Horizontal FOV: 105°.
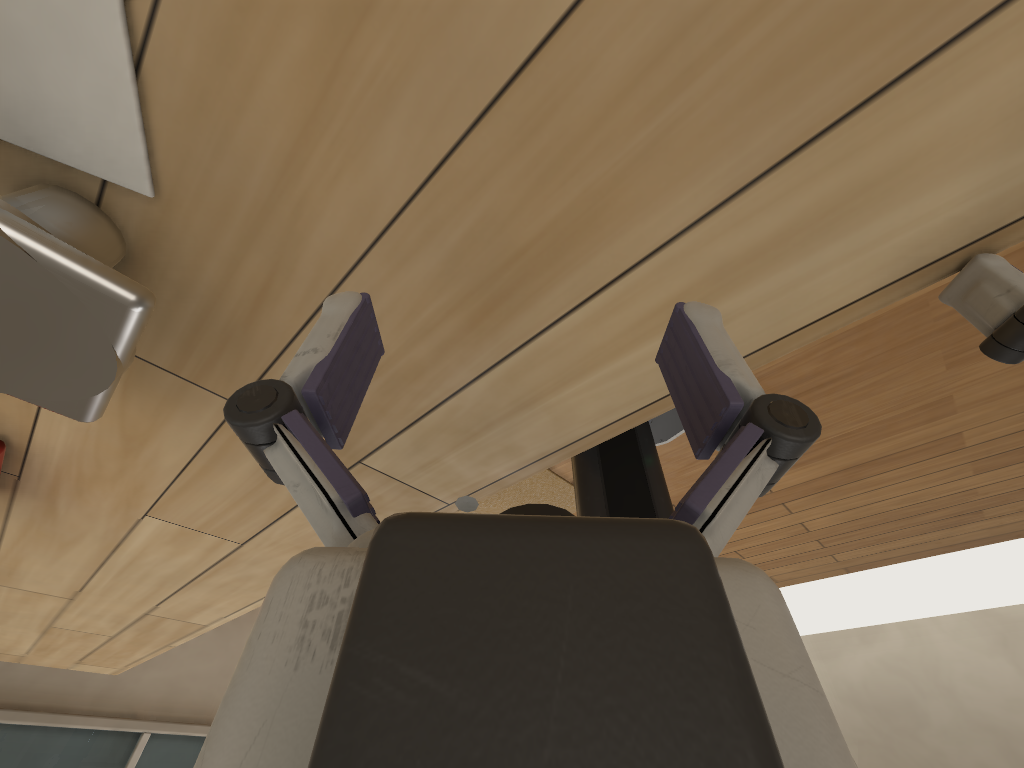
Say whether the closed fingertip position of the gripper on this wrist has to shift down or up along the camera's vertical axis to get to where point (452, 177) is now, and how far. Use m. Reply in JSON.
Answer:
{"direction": "up", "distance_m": 0.072}

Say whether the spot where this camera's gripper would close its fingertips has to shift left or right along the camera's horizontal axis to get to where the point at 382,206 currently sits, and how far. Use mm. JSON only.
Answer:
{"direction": "left", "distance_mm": 64}

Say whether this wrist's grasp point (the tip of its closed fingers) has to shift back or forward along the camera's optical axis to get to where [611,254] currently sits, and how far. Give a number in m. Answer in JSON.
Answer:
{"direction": "forward", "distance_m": 0.066}

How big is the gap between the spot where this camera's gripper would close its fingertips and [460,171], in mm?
88

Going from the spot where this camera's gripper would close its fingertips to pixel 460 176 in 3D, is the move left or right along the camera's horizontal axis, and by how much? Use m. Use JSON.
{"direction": "left", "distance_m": 0.026}

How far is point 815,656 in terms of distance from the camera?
3538 mm

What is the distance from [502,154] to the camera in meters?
0.170

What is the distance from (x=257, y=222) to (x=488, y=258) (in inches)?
4.43

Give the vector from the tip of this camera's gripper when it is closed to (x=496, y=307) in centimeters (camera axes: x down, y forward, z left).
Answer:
(-2.4, 9.0, 1.2)

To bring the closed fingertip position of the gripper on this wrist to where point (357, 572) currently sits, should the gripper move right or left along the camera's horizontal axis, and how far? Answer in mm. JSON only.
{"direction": "left", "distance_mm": 24}

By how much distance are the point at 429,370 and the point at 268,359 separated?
103mm

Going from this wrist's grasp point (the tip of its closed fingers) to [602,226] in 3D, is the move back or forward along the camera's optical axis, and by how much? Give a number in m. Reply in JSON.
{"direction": "forward", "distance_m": 0.056}

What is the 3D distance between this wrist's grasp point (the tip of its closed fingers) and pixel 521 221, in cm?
8.0

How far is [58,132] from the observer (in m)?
0.164

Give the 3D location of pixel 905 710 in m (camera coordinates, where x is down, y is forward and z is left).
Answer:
(2.493, 3.042, -3.004)

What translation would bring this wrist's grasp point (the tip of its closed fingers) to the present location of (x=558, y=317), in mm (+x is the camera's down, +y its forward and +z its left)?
(-19, 94, -24)

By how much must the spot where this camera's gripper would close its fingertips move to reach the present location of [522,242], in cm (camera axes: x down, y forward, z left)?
(-5.1, 6.3, -0.2)

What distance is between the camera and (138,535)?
45.7cm

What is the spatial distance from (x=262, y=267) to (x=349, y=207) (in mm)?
64

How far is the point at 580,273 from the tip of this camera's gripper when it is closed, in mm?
90
